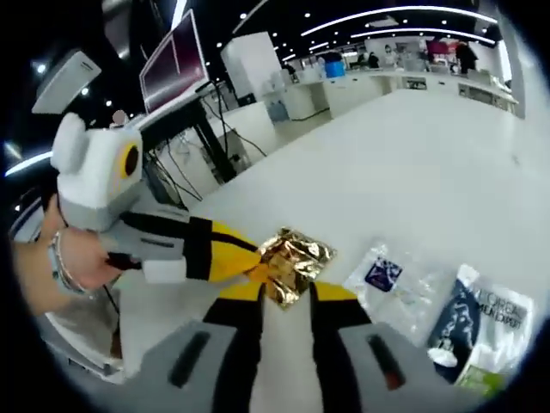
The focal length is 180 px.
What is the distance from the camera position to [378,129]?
0.954 feet

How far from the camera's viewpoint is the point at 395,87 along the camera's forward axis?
2082 millimetres

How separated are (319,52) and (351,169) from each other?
5694mm

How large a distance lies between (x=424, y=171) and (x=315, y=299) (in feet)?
0.632

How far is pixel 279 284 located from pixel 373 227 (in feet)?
0.301

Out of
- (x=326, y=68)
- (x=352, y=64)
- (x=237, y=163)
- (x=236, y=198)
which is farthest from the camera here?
(x=352, y=64)

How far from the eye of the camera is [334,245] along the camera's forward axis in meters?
0.143

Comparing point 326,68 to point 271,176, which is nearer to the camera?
point 271,176

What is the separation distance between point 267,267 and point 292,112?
3766 mm

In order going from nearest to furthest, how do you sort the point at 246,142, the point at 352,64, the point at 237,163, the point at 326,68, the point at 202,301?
the point at 202,301, the point at 246,142, the point at 237,163, the point at 326,68, the point at 352,64

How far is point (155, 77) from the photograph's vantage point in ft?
1.109

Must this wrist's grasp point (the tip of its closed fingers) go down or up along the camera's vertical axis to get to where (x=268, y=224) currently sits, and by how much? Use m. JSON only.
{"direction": "up", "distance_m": 0.032}

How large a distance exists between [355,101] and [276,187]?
8.501 ft

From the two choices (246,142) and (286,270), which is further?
(246,142)

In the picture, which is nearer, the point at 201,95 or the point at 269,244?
the point at 269,244

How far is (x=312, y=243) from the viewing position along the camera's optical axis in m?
0.148

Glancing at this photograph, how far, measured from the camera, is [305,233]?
6.49 inches

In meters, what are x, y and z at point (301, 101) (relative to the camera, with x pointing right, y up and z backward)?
(0.316, 1.974, -3.153)

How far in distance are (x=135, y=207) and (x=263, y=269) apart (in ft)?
0.407

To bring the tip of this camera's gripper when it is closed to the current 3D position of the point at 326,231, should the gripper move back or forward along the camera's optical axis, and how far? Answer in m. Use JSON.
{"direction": "forward", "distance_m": 0.031}

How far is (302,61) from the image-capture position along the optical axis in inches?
156.76

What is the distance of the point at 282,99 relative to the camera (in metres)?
3.428

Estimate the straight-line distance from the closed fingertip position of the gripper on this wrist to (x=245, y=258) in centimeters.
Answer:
4.5

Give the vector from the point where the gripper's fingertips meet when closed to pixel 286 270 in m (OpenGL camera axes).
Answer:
(-0.010, 0.000, -0.010)

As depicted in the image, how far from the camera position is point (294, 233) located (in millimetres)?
161

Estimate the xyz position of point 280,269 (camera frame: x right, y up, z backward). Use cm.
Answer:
(-0.4, -5.5, -13.9)

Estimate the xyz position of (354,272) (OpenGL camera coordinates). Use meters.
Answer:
(0.051, -0.051, -0.118)
